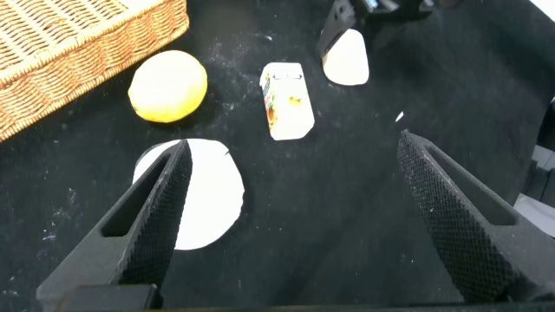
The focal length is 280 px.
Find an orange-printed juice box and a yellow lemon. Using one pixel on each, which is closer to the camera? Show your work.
Orange-printed juice box: at (286, 99), depth ≈ 30.5 cm
Yellow lemon: at (167, 85), depth ≈ 26.6 cm
Comparison: 26.6 < 30.5
Closer to the camera: yellow lemon
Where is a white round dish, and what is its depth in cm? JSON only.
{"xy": [212, 195], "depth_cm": 26.4}
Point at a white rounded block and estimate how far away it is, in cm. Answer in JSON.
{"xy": [345, 60], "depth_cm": 38.2}
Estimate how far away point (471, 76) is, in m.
0.45
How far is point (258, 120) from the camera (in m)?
0.33
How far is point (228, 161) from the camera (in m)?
0.28
